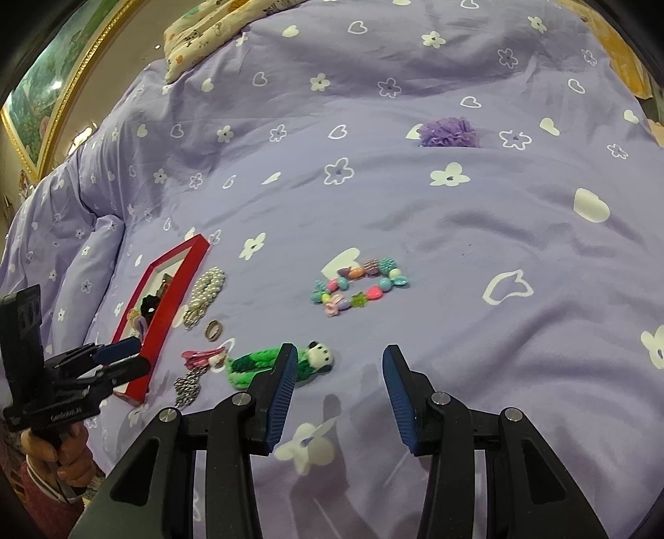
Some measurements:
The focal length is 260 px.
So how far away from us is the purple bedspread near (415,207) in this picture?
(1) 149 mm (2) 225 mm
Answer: (2) 225 mm
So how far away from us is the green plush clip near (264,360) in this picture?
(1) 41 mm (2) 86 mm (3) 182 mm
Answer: (3) 182 mm
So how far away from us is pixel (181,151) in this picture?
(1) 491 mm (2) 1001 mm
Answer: (1) 491 mm
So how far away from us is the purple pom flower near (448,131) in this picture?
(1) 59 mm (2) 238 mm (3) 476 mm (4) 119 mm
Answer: (2) 238 mm
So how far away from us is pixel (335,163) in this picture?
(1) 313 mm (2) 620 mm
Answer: (1) 313 mm
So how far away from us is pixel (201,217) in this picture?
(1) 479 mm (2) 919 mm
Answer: (1) 479 mm
